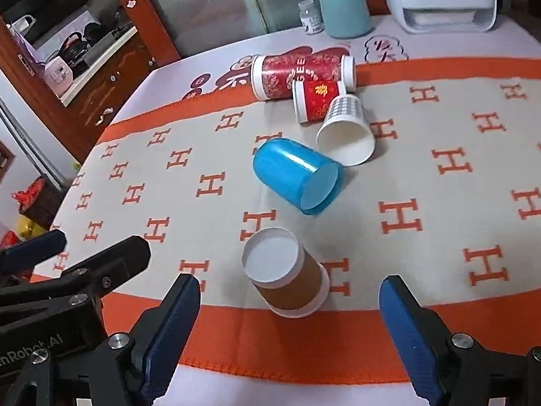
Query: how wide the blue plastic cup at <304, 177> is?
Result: 0.067 meters.
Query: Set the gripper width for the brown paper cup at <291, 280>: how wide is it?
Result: 0.058 meters.
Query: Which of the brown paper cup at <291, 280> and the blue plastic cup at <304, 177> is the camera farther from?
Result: The blue plastic cup.
